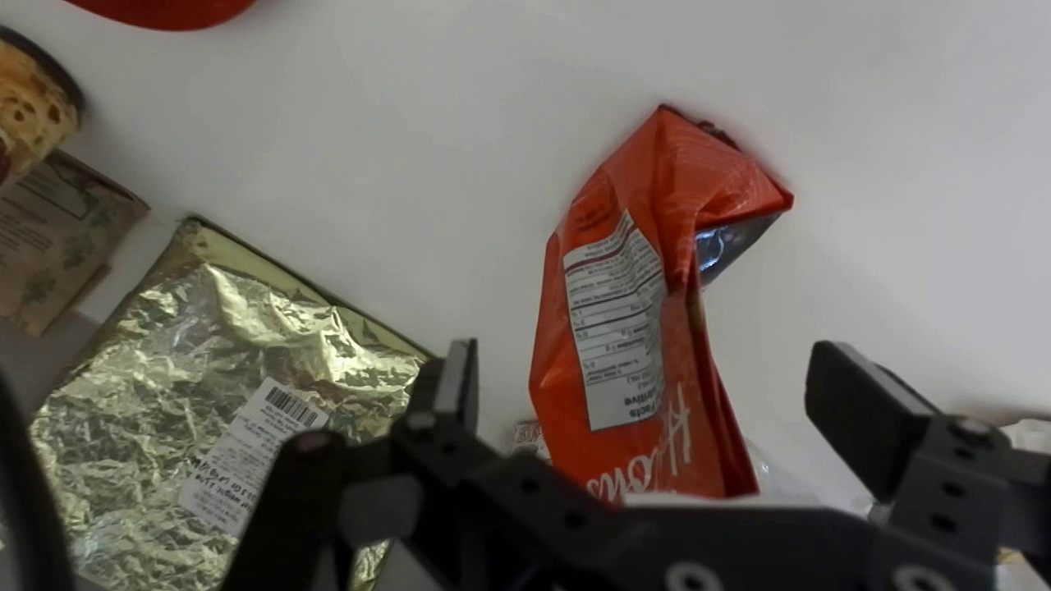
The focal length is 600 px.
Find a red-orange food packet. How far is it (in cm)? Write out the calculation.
Position in the image: (626, 384)
Edge pixels: (636, 490), (682, 117)
Span in the image = √((682 - 636)² + (490 - 117)²) = 376 px
Real span ≈ 13.9 cm
Distance from the camera = focal length × real span / span in the image = 600 × 13.9 / 376 = 22.2 cm
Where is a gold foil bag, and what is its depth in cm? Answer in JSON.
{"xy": [220, 325], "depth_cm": 47.2}
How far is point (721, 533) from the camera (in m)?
0.090
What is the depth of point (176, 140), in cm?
40.1
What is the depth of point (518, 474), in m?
0.094
